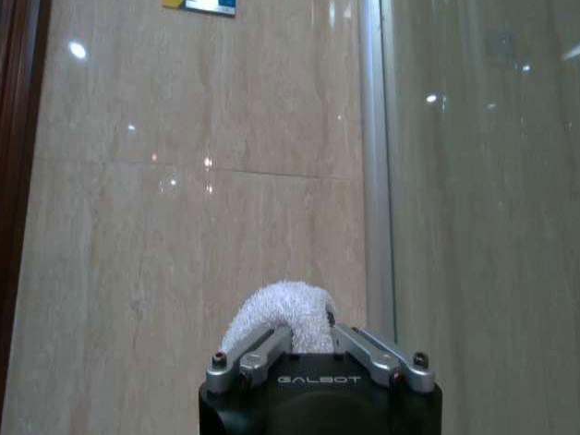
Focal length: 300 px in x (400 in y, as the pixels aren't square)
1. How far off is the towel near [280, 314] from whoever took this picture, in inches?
6.6
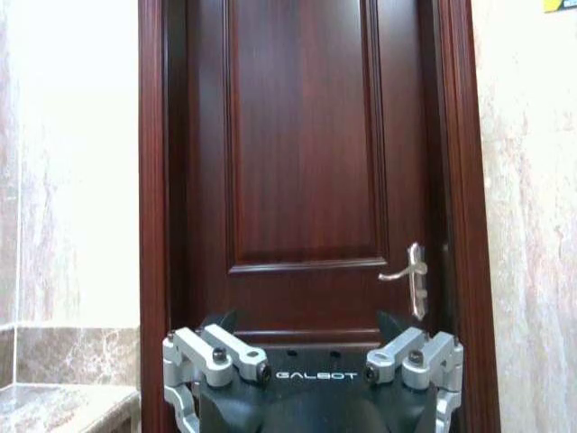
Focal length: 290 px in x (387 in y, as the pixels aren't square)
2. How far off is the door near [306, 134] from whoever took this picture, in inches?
32.8
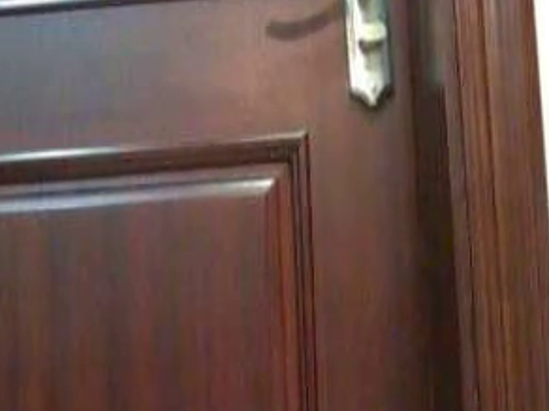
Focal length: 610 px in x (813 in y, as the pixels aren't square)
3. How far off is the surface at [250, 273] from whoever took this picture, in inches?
25.4
